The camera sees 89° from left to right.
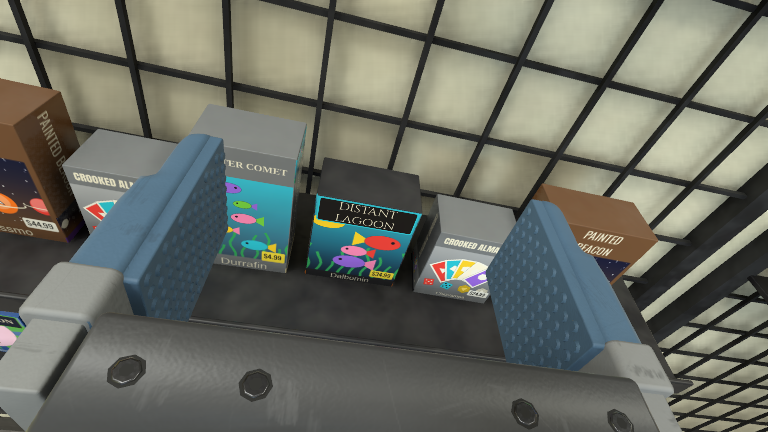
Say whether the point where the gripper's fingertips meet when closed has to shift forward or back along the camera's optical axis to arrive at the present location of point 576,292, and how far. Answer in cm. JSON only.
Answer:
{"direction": "back", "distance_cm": 3.3}

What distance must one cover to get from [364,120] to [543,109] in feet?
0.598

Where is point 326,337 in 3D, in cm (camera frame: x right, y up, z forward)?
(-4.6, -9.7, 31.4)

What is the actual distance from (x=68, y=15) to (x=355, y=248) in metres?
0.321

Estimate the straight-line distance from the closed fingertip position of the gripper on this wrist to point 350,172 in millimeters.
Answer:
203

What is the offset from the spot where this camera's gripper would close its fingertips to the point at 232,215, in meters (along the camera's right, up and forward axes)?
(-0.117, 0.000, 0.181)

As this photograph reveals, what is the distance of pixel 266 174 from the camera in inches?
11.20

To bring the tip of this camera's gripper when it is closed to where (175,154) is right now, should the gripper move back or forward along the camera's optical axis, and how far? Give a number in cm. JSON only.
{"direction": "back", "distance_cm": 3.0}

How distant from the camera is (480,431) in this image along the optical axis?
0.199ft

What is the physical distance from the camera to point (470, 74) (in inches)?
14.69

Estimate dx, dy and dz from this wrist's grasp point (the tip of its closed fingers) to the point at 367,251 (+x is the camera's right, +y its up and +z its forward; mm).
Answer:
(-11, -32, 215)

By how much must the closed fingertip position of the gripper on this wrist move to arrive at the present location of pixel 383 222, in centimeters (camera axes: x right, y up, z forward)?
(0.3, -0.6, 19.0)

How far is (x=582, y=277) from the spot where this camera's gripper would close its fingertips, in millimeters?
64

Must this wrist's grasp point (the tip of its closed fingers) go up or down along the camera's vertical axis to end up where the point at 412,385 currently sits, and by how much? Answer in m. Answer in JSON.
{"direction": "down", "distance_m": 0.028}

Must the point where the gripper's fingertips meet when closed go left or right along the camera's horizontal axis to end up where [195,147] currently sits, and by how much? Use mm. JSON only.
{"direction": "left", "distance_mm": 47}

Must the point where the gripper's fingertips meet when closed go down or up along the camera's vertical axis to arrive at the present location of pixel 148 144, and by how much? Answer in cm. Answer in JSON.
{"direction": "up", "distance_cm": 5.7}

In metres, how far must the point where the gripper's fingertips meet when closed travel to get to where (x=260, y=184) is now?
0.184

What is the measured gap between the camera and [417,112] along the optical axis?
401mm

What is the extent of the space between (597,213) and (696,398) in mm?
813

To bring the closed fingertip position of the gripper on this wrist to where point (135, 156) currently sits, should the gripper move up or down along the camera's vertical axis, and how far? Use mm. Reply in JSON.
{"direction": "up", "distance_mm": 46}
